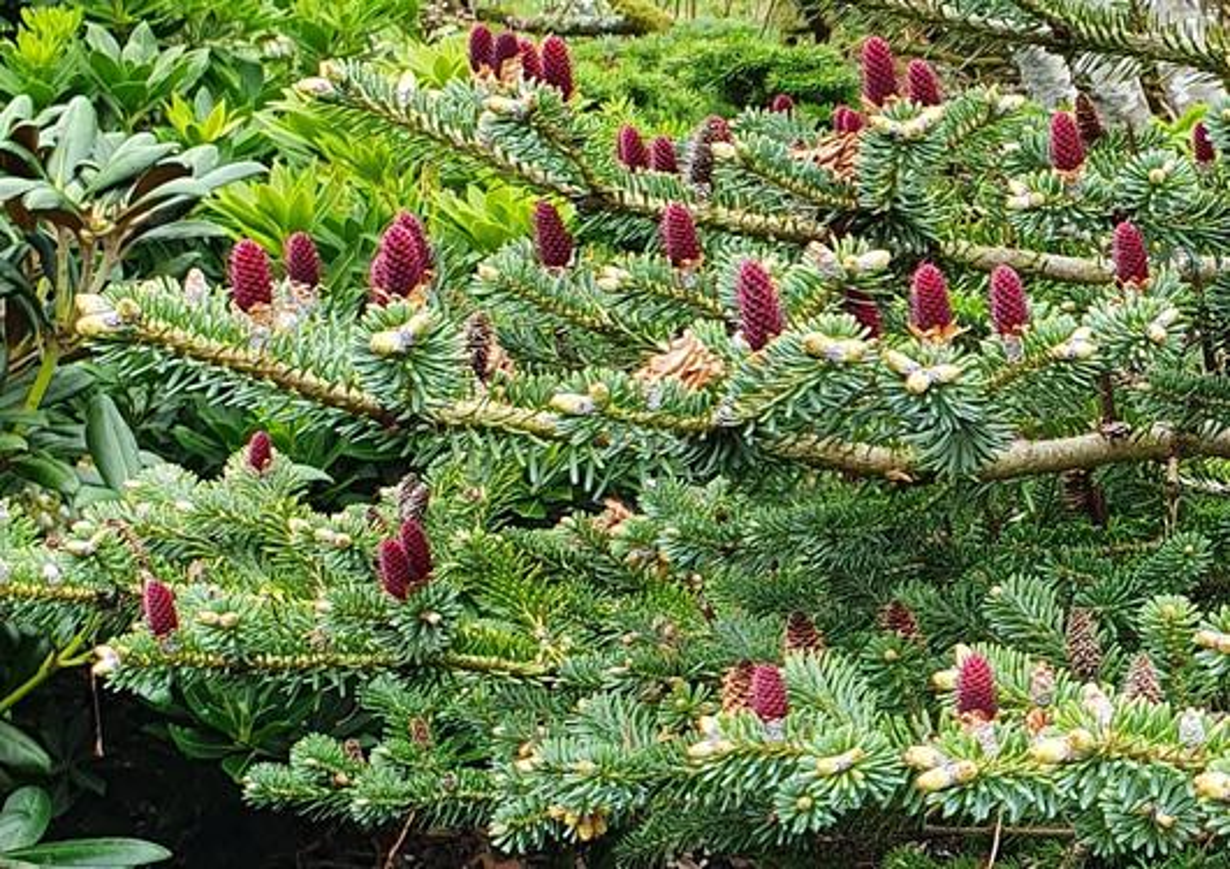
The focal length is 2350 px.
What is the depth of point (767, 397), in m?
1.142
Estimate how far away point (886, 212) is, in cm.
134.6
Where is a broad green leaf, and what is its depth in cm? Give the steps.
Pixel: (112, 441)
Edges: (96, 395), (121, 490)
Size in the image = √((121 - 96)² + (490 - 395)²) = 98 px
Physical size ≈ 7.6 cm
Distance from the camera = focal length × physical size / size in the image = 2350 × 7.6 / 98 = 182.2 cm
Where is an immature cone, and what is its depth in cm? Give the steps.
Pixel: (758, 304)
Edges: (751, 260), (763, 346)
Size in the image = √((763 - 751)² + (346 - 260)²) = 87 px
Physical size ≈ 4.3 cm
Distance from the camera = focal length × physical size / size in the image = 2350 × 4.3 / 87 = 116.1 cm
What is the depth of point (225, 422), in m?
2.003
